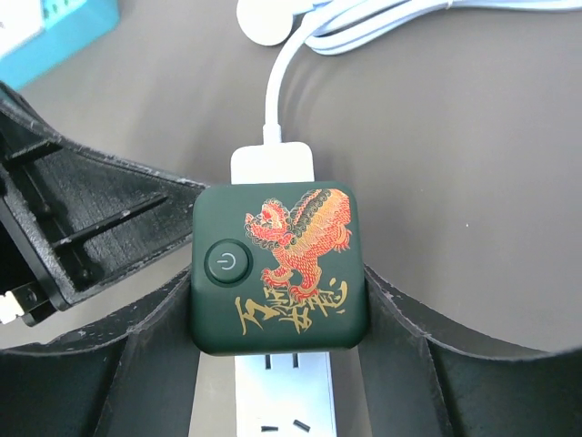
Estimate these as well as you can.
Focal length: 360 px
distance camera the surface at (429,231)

roughly 18.2 centimetres

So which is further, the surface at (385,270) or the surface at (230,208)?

the surface at (385,270)

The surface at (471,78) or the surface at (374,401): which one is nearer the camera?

the surface at (374,401)

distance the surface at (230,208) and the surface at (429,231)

roughly 11.1 centimetres

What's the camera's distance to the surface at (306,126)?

roughly 22.0 centimetres

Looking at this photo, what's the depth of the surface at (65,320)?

roughly 25.1 centimetres

